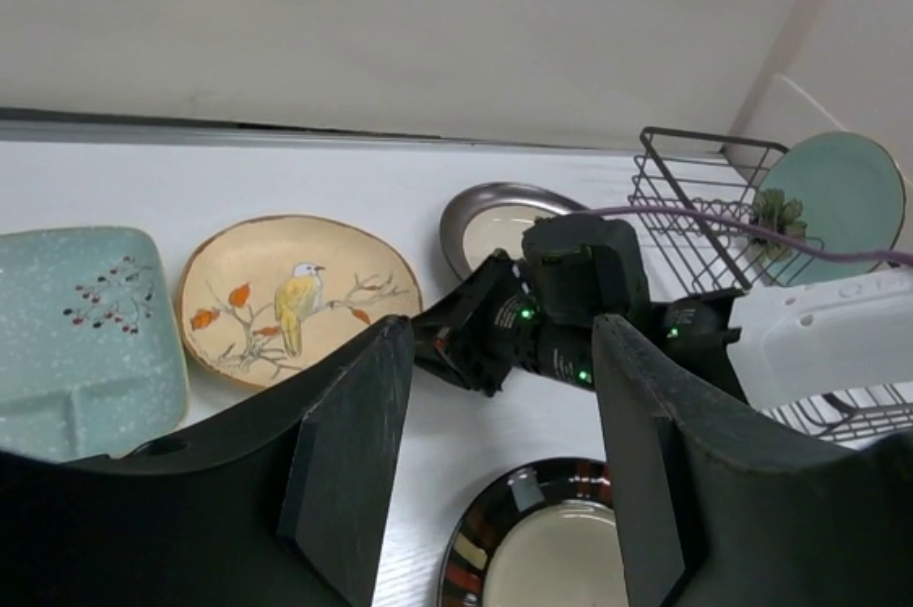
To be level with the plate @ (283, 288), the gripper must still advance 9.6 inches.
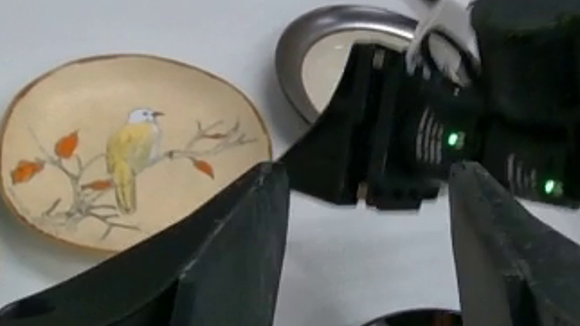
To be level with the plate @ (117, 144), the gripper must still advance 9.0 inches.
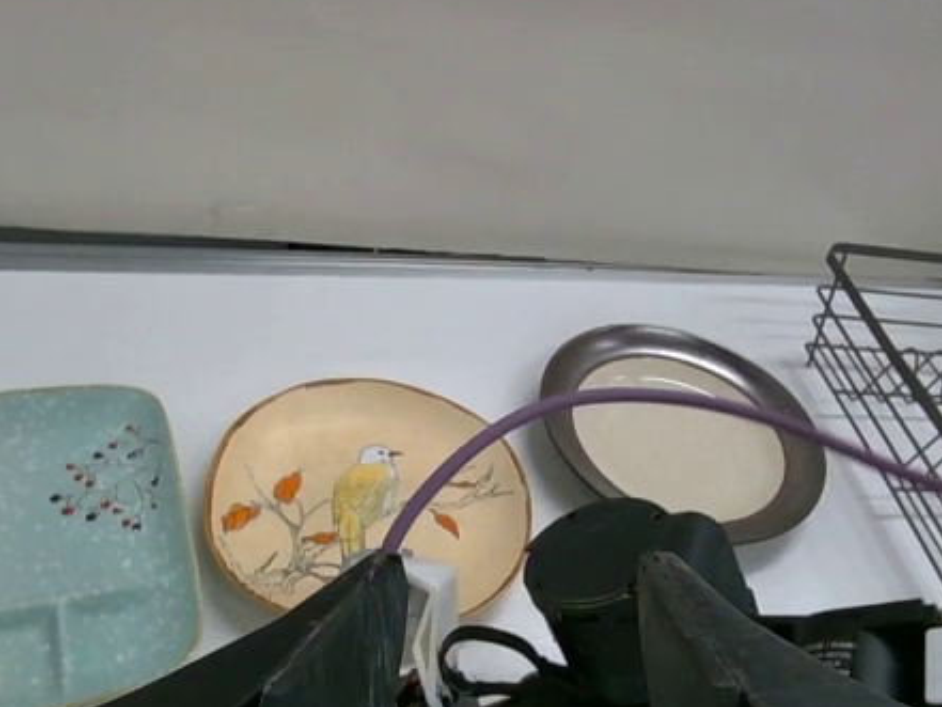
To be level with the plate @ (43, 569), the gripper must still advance 6.3 inches.
